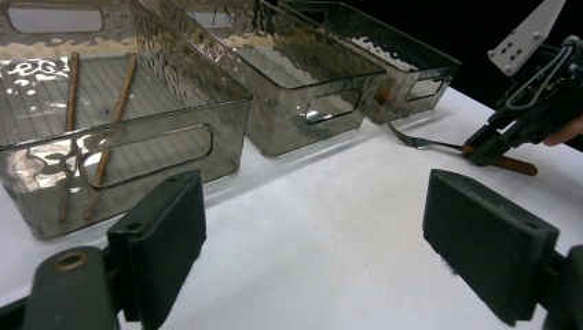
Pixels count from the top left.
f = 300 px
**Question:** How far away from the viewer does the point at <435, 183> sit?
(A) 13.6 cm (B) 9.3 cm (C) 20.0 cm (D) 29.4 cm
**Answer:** B

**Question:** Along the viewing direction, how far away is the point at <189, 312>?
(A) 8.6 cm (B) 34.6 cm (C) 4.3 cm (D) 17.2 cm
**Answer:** D

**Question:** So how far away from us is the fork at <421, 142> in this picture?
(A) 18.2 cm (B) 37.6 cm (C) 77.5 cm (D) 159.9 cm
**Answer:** B

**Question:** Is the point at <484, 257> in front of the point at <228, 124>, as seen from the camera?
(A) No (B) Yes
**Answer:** B

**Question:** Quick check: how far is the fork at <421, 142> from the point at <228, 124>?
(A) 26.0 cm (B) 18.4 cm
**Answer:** A

